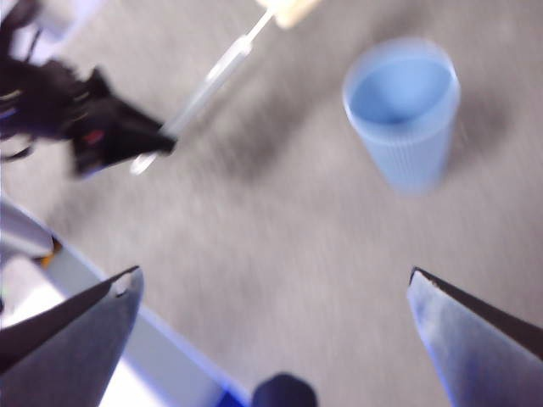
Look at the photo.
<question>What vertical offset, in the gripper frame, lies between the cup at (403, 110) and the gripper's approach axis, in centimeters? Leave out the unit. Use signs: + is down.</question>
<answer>-2.7</answer>
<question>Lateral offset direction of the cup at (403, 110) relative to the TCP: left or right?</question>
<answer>right</answer>
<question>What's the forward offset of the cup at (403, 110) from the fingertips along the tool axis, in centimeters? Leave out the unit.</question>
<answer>22.1</answer>
